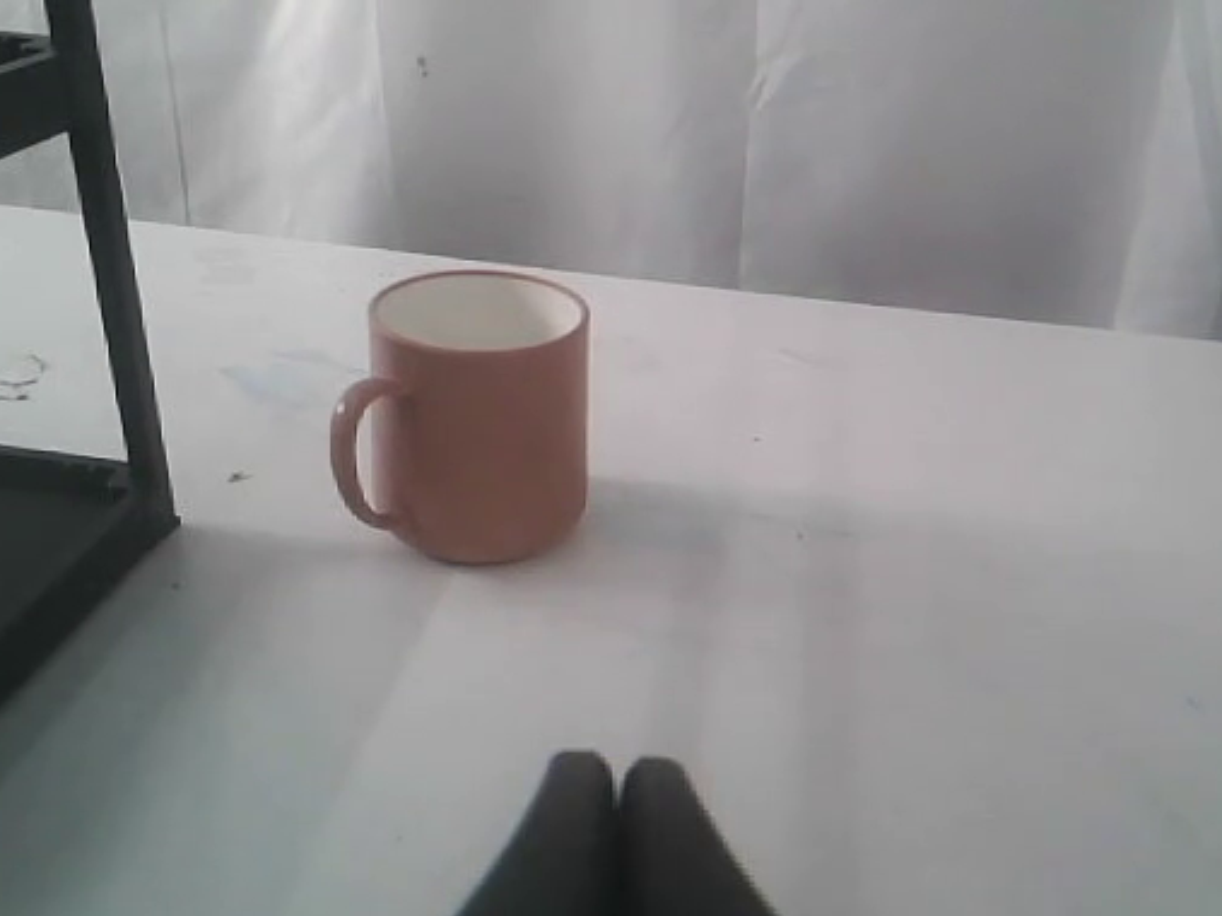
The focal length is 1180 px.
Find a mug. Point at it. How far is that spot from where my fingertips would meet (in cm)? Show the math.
Where the fingertips would meet: at (611, 843), depth ≈ 12.0 cm
Mug: at (478, 384), depth ≈ 41.0 cm
Ahead = object depth − fingertip depth = 41.0 − 12.0 = 29.0 cm
Right of the fingertips ≈ -4.7 cm
Down from the fingertips ≈ -8.1 cm
Straight-line distance = √(ahead² + right² + down²) = √(29.0² + (-4.7)² + (-8.1)²) = 30.5 cm
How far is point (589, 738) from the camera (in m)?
0.379
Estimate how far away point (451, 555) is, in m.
0.451
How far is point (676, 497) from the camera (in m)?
0.513
